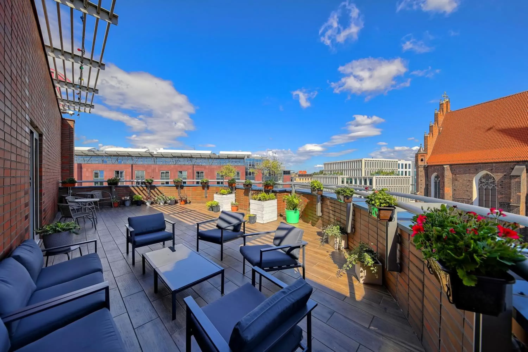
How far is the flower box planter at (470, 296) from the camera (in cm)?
73.3
